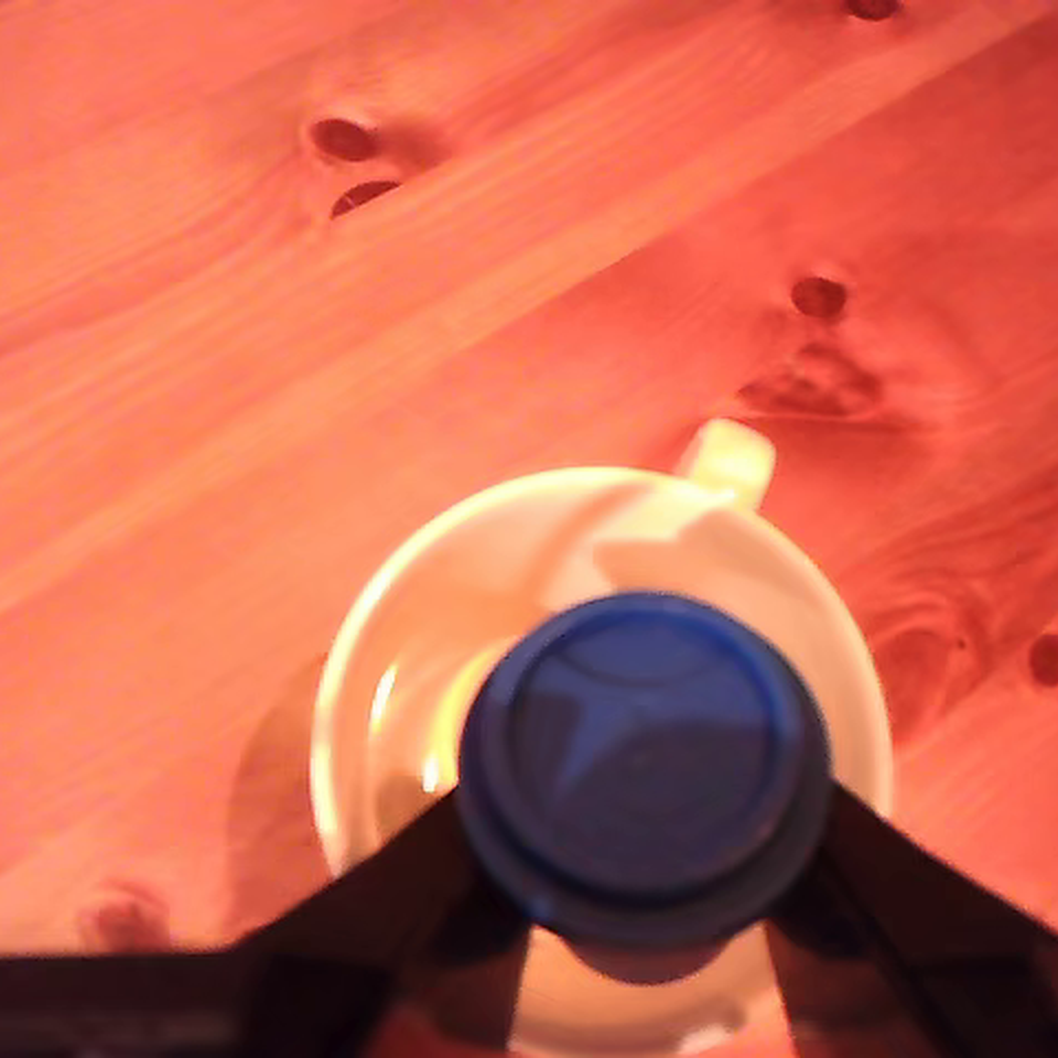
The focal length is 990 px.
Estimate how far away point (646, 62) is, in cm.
28.2
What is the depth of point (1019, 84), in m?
0.304
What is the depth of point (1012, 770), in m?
0.233
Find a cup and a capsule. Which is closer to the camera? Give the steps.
Cup: at (397, 660), depth ≈ 14.9 cm
Capsule: at (642, 757), depth ≈ 8.9 cm
Depths: 8.9 < 14.9
Closer: capsule
